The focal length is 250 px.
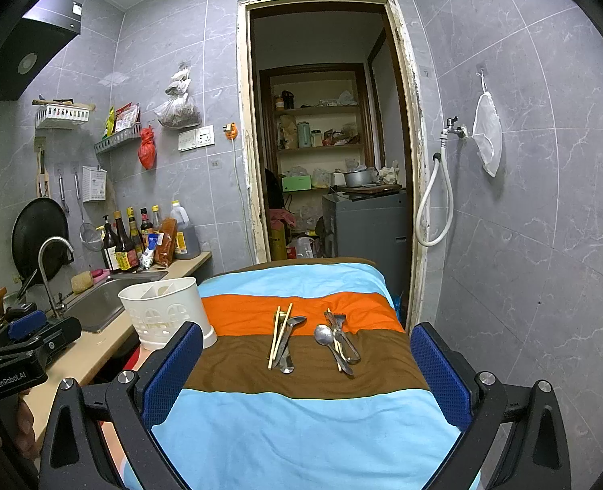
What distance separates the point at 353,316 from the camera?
0.492 metres

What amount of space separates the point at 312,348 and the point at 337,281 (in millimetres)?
265

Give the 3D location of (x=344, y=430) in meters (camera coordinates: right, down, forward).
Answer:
(0.052, 0.221, 0.232)

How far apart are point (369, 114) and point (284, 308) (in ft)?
6.617

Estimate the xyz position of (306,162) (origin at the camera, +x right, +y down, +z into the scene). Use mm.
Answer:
(48, -778, 2247)

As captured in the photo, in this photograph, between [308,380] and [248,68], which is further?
[248,68]

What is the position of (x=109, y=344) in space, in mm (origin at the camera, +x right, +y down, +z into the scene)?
(-441, 223, 402)

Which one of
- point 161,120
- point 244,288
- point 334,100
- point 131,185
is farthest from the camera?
point 334,100

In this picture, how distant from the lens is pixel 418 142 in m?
0.903

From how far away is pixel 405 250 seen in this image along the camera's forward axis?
1436 mm

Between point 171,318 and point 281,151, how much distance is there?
199.4 centimetres

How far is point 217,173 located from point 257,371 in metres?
0.840

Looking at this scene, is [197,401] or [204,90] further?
[204,90]

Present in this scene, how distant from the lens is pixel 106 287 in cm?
78.5

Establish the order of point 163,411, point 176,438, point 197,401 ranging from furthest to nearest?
point 197,401 → point 176,438 → point 163,411

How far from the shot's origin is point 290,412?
26.2 cm

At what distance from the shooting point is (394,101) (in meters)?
1.421

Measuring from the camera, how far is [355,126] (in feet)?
6.952

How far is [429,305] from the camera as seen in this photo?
43.04 inches

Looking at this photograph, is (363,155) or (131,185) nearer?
(131,185)

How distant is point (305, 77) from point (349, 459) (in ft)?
8.324

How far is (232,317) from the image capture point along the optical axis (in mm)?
516

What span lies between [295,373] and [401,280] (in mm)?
1318
